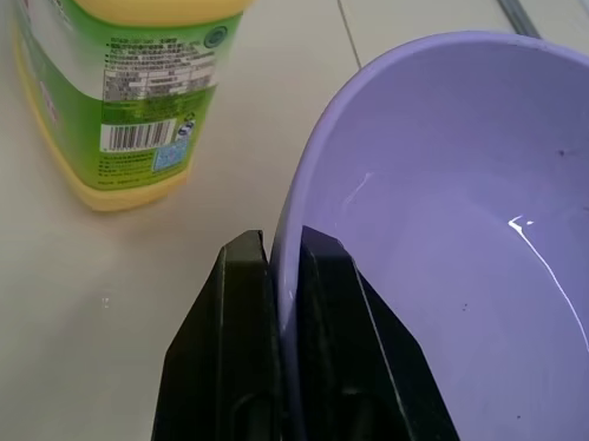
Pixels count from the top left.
[request] Depth to point (x=200, y=103), please. In cm, please.
[reply] 16.6 centimetres
[request] Tell me which of point (x=578, y=184) and point (x=308, y=340) is more distant from the lens.
[reply] Point (x=578, y=184)
[request] If I drew a straight line from point (x=308, y=340) to point (x=538, y=142), how long would it be in cm?
[reply] 11.1 centimetres
[request] camera to point (x=228, y=17) longer than camera to point (x=512, y=201)?
[reply] No
